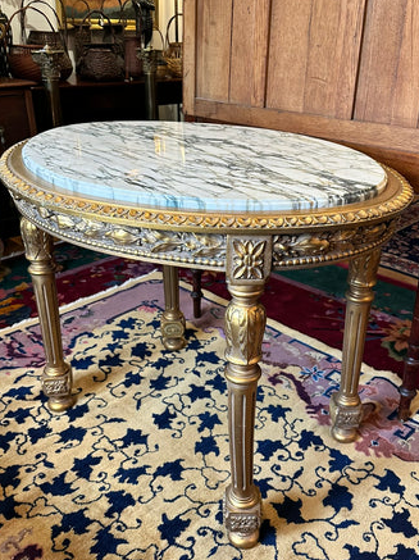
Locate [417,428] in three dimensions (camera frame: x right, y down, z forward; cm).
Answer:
(73, 53, 184)

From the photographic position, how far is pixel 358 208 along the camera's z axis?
3.80ft

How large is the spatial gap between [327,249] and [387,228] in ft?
0.72

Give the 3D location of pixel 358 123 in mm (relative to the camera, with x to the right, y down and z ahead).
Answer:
(464, -488, 1605)

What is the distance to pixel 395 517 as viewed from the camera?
149 centimetres

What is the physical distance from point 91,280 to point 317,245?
198cm

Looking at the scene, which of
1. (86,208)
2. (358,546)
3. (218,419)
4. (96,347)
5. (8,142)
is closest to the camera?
(86,208)

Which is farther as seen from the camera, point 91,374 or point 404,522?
point 91,374

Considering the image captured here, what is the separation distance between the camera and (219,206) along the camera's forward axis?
44.0 inches

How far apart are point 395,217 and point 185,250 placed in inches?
20.6

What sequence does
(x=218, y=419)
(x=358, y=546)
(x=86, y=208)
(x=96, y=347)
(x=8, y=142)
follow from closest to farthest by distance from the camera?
(x=86, y=208), (x=358, y=546), (x=218, y=419), (x=96, y=347), (x=8, y=142)

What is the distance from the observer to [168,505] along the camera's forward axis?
60.8 inches

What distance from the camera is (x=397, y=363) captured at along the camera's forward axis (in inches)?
87.1

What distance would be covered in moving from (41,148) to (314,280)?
1.87 m

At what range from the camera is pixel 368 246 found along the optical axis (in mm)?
1246

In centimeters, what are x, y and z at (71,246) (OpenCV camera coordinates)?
(-90, -22, 347)

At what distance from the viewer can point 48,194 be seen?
1.25 metres

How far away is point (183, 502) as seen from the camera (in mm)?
1553

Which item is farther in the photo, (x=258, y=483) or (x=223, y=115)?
(x=223, y=115)

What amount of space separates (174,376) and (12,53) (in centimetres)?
230

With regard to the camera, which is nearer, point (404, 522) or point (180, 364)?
point (404, 522)

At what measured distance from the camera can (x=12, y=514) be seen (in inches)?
60.1

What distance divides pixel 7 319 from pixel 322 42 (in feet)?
6.10
